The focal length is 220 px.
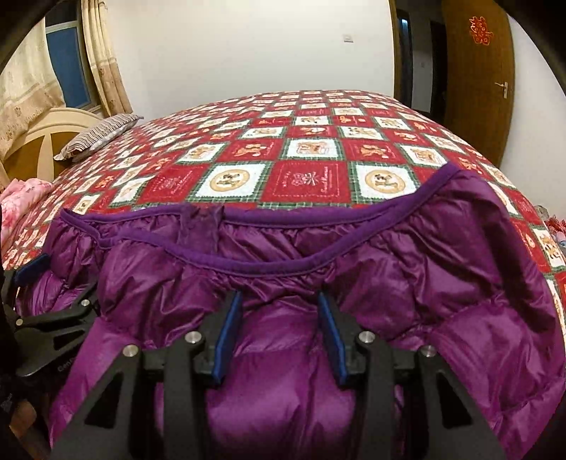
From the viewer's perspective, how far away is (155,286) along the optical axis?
0.114 meters

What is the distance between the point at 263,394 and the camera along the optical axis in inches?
2.83

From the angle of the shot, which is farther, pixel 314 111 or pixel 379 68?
pixel 379 68

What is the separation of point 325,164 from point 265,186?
0.089 meters

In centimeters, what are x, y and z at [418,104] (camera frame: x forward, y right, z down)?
(223.4, 214.4, -207.3)

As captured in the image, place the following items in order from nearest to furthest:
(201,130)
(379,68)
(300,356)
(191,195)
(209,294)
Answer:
(300,356)
(209,294)
(191,195)
(201,130)
(379,68)

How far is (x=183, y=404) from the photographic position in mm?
44

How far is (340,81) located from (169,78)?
130.7 cm

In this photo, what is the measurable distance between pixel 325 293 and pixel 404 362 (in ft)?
0.185

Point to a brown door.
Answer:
[485, 78]

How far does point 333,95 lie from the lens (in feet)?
2.255

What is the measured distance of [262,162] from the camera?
288mm

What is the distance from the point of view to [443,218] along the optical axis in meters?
0.107

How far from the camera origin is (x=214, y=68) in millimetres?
1169

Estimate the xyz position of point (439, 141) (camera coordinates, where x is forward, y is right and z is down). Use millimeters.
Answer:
(313, 333, -205)

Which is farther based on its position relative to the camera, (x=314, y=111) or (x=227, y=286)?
(x=314, y=111)

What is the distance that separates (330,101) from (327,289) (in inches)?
26.46

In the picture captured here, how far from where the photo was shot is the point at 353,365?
6.2cm
